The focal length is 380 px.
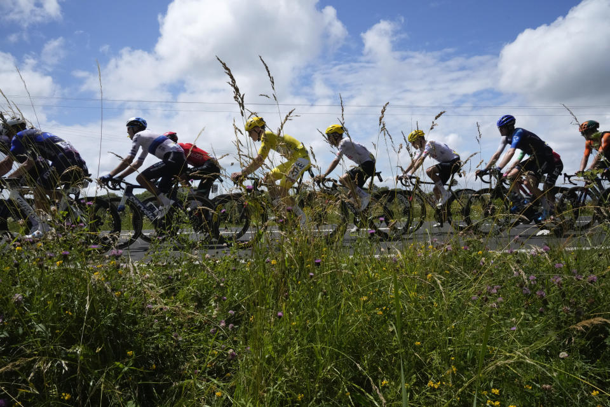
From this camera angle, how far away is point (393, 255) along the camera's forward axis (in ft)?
8.29

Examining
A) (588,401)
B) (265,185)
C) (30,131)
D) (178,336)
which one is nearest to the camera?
(588,401)

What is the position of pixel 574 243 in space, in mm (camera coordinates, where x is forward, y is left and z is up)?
(4004, -2852, -427)

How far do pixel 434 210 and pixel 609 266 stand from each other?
118 cm

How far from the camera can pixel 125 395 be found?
1.55 metres

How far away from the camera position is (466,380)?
149 centimetres

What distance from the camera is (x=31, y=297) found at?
1.69m

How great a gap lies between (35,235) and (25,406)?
203 cm

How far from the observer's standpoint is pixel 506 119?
7.74 m

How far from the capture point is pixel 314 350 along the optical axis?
5.13 feet

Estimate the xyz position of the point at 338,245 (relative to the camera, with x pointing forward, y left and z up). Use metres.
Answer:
(2.59, -0.23, -0.28)

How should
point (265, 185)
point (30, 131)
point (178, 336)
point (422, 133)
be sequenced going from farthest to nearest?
point (422, 133)
point (30, 131)
point (265, 185)
point (178, 336)

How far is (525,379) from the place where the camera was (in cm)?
150

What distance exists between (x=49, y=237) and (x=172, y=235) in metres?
1.68

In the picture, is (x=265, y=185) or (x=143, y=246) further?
(x=143, y=246)

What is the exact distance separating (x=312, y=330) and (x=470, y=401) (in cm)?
67

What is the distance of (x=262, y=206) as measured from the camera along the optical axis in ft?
8.02

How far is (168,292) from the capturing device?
2469 millimetres

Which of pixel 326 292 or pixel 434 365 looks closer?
pixel 434 365

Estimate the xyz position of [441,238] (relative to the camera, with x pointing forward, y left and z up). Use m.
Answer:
(4.03, -1.46, -0.37)

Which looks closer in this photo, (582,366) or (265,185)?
(582,366)

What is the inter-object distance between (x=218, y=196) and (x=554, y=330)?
6.01 m

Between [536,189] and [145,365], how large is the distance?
7.33 meters
